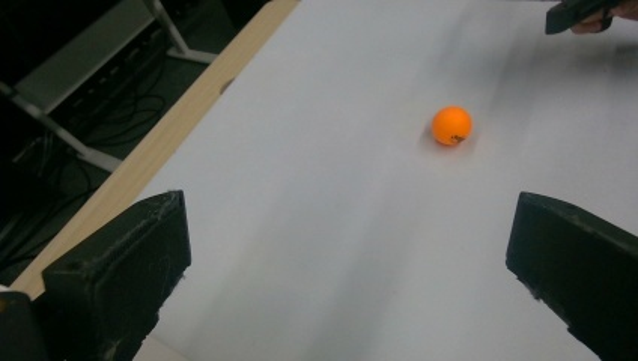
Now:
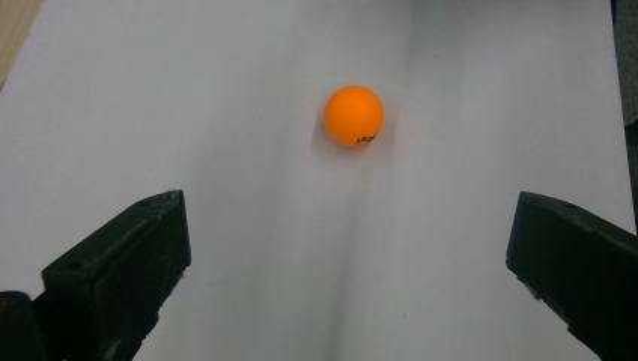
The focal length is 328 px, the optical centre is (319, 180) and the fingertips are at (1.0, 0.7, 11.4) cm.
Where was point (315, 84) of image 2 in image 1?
[427, 109]
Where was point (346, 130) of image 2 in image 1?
[445, 130]
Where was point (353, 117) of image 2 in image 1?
[450, 122]
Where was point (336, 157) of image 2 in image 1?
[433, 151]
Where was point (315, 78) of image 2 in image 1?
[428, 106]
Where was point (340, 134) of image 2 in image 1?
[440, 132]
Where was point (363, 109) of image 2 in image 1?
[458, 118]
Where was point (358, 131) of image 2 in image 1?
[453, 131]
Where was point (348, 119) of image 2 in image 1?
[447, 123]
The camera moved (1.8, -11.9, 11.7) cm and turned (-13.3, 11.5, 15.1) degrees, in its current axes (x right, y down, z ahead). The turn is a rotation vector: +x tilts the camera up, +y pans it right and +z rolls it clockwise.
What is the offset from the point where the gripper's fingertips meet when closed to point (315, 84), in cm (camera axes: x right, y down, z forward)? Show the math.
Match in image 1: (427, 109)
Lens distortion: small
Corrected for the turn = (427, 109) rotated by (13.3, -11.5, -15.1) degrees = (331, 10)
Disparity in y = 10 - 84 = -74 px
Pixels from centre = 10 - 180 = -170 px
Depth = (focal length · move down - pixels from centre · move ahead) / disparity = (328 · (-11.9) - (-170) · 11.7) / (-74) = (-3903.2 - (-1989)) / (-74) = -1914.2 / (-74) = 25.9 cm
Right of the camera = (x - centre x) · depth / focal length = (315 - 319) · 25.9 / 328 = -0.3 cm
Down from the camera = (y - centre y) · depth / focal length = (84 - 180) · 25.9 / 328 = -7.6 cm
From the fingertips = (right, down, depth) - fingertips = (-0.3, -7.6, 25.9) - (1.0, 0.7, 11.4) = (-1.3, -8.3, 14.5) cm
Between the fingers? no
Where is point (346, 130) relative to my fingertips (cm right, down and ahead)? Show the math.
Match in image 1: (445, 130)
Lens distortion: small
Corrected for the turn = (445, 130) rotated by (13.3, -11.5, -15.1) degrees = (353, 29)
Disparity in y = 29 - 130 = -101 px
Pixels from centre = 29 - 180 = -151 px
Depth = (focal length · move down - pixels from centre · move ahead) / disparity = (328 · (-11.9) - (-151) · 11.7) / (-101) = (-3903.2 - (-1766.7)) / (-101) = -2136.5 / (-101) = 21.2 cm
Right of the camera = (x - centre x) · depth / focal length = (346 - 319) · 21.2 / 328 = 1.7 cm
Down from the camera = (y - centre y) · depth / focal length = (130 - 180) · 21.2 / 328 = -3.2 cm
From the fingertips = (right, down, depth) - fingertips = (1.7, -3.2, 21.2) - (1.0, 0.7, 11.4) = (0.7, -3.9, 9.8) cm
Between the fingers? no
